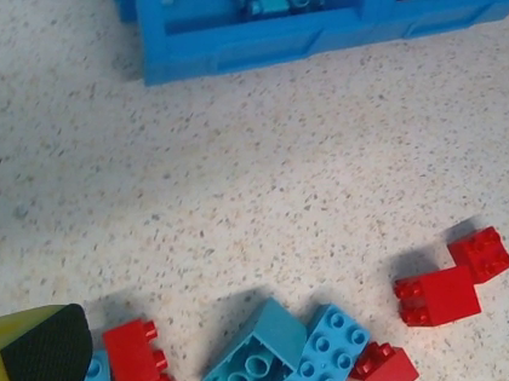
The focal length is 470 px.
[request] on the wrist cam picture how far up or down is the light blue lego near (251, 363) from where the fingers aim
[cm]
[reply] down by 14
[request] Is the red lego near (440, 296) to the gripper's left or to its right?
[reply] right
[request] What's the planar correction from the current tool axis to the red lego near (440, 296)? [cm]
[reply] right by 8; down by 14
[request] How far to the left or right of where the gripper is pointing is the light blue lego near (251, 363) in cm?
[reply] left by 3
